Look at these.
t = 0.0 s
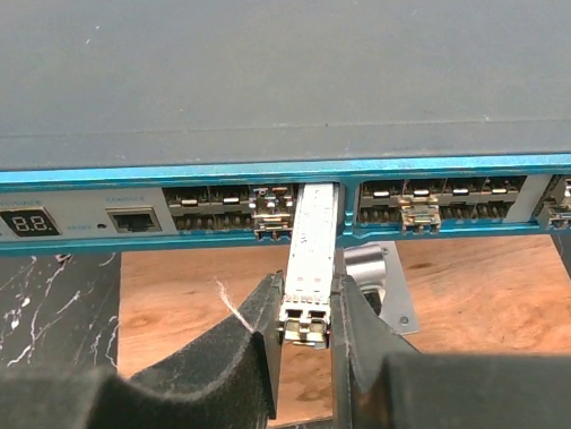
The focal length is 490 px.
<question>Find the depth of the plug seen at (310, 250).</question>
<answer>approx. 13.8 centimeters</answer>
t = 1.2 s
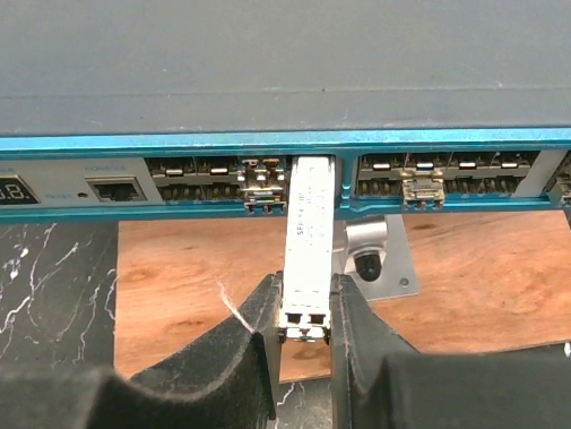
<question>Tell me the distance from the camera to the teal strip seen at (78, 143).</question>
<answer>approx. 14.6 centimeters</answer>
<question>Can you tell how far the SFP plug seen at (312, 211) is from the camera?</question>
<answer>approx. 13.9 centimeters</answer>
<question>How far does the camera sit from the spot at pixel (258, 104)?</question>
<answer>approx. 15.1 centimeters</answer>
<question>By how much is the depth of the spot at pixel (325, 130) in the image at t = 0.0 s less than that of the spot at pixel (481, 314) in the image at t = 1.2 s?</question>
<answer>26.3 centimeters</answer>
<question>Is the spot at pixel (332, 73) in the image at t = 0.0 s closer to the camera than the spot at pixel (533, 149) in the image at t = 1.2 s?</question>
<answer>nope</answer>
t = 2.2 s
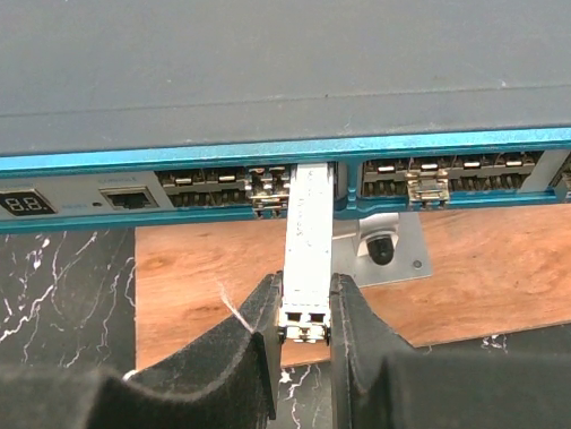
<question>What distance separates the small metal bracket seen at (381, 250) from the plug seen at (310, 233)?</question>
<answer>approx. 28.2 centimeters</answer>
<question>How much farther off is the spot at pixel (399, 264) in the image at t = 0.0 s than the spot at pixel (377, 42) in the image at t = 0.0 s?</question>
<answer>approx. 27.8 centimeters</answer>
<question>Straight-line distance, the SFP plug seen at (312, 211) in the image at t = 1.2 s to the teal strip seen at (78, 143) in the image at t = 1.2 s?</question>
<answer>approx. 6.9 centimeters</answer>
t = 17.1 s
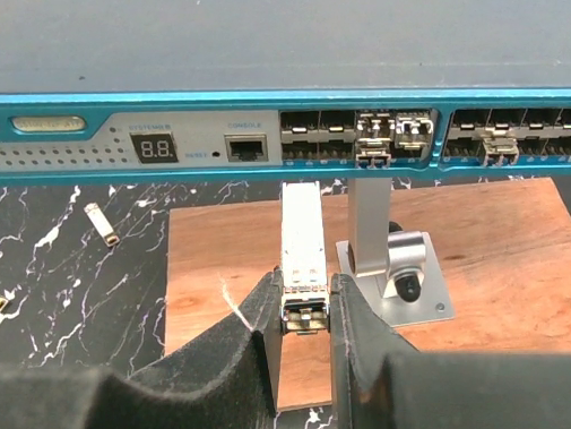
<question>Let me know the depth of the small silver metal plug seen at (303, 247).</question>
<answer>approx. 14.8 centimeters</answer>
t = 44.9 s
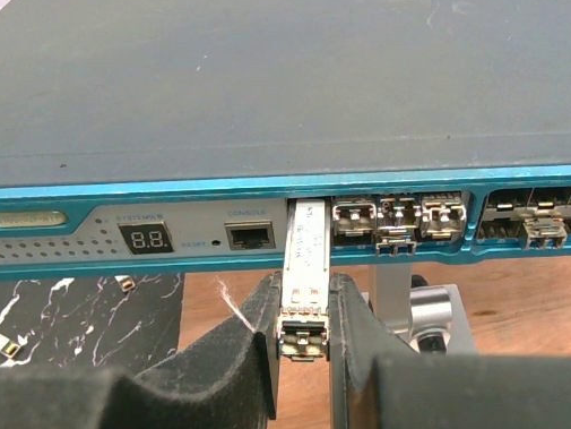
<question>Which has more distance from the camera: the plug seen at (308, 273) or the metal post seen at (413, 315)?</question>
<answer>the metal post</answer>
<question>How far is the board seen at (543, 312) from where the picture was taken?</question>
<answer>approx. 44.8 centimeters</answer>
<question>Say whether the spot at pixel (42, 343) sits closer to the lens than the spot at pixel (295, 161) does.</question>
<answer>nope</answer>
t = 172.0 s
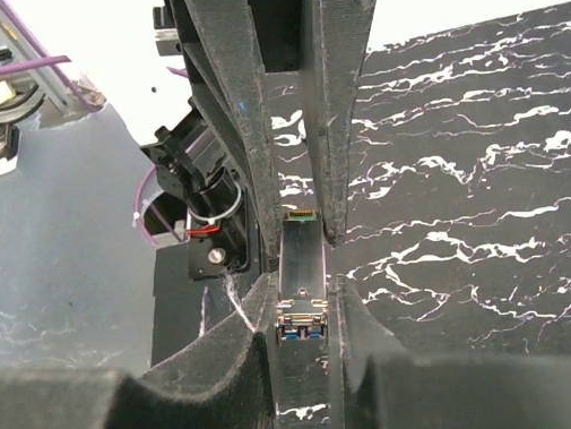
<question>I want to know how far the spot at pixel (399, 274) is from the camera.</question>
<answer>approx. 49.2 centimeters</answer>
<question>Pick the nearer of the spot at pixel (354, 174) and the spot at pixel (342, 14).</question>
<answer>the spot at pixel (342, 14)</answer>
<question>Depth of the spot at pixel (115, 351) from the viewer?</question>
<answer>approx. 52.8 centimeters</answer>
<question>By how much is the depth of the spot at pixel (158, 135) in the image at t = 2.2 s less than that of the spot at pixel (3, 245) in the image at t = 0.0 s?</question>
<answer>3.2 centimeters</answer>
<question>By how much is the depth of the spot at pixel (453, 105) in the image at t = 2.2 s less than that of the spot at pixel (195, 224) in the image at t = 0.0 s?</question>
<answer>3.1 centimeters</answer>
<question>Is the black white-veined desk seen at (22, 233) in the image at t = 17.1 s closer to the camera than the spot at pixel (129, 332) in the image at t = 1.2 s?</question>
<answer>nope</answer>
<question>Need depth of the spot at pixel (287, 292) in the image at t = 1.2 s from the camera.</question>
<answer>approx. 12.9 centimeters</answer>
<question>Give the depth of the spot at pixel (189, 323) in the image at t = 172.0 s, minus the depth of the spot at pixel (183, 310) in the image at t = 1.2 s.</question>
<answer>8.5 centimeters</answer>
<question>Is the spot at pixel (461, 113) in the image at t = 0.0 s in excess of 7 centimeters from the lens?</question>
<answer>yep</answer>
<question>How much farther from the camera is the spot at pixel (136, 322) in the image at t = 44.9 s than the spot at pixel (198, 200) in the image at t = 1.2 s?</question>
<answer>31.7 centimeters</answer>
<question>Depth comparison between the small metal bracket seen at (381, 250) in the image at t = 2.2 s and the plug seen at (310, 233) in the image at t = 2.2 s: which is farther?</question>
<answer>the small metal bracket</answer>
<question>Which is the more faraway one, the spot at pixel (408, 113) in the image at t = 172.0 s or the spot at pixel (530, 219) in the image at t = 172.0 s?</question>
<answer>the spot at pixel (408, 113) in the image at t = 172.0 s</answer>
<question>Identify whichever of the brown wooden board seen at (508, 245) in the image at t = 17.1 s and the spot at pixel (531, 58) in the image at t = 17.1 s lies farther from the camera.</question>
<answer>the brown wooden board seen at (508, 245) in the image at t = 17.1 s</answer>
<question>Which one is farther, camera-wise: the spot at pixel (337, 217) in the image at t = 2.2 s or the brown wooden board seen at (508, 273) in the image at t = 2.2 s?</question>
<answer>the brown wooden board seen at (508, 273) in the image at t = 2.2 s</answer>
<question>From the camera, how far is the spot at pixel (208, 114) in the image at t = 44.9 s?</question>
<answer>approx. 18.0 centimeters</answer>
